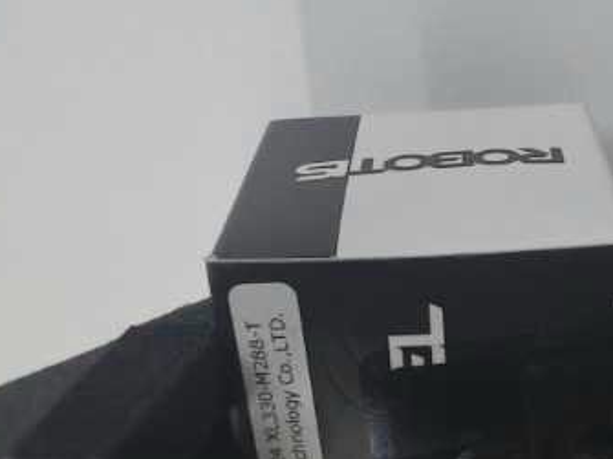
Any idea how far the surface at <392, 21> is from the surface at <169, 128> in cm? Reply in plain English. Looks like 4 cm.
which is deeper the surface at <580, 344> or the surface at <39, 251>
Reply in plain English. The surface at <39, 251> is farther.
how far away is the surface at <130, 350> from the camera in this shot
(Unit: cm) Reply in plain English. Close to 12 cm.
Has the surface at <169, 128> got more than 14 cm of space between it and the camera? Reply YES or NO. YES
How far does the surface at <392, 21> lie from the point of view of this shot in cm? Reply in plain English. Approximately 19 cm.
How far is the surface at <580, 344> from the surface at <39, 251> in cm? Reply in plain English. 12 cm
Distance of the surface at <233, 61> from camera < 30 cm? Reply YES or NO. YES
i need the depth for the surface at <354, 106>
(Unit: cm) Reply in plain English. I'd estimate 20 cm.
